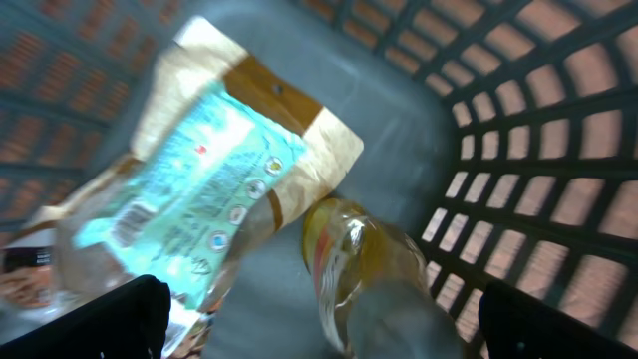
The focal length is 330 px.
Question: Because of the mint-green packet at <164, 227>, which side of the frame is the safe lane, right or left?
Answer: Right

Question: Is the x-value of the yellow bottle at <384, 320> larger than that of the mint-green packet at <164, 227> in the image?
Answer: Yes

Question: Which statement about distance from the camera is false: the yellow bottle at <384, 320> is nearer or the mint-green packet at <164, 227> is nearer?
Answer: The mint-green packet is nearer

